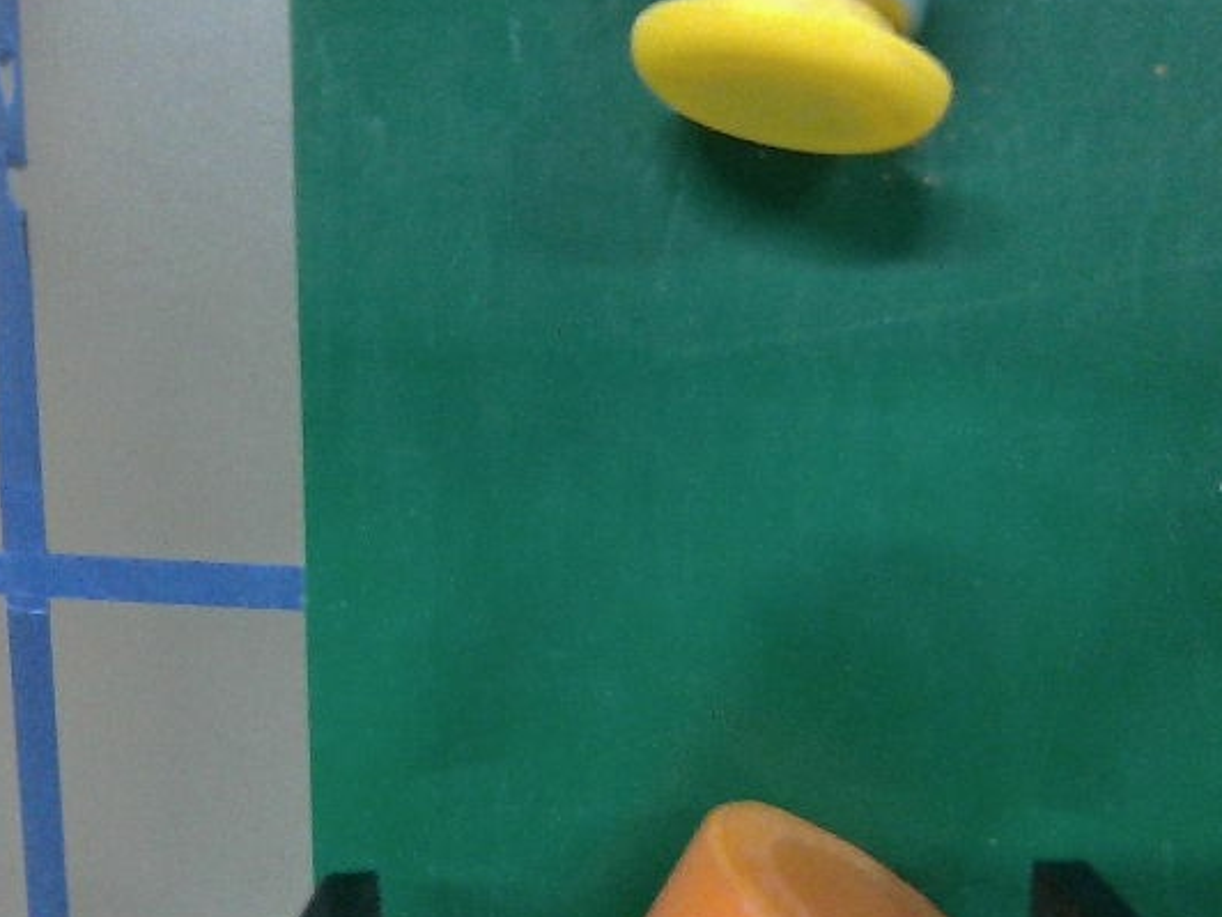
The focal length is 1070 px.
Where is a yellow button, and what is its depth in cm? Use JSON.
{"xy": [770, 60], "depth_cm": 13.1}
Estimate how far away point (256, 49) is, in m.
0.218
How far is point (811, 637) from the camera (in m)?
0.156
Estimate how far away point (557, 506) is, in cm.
15.7
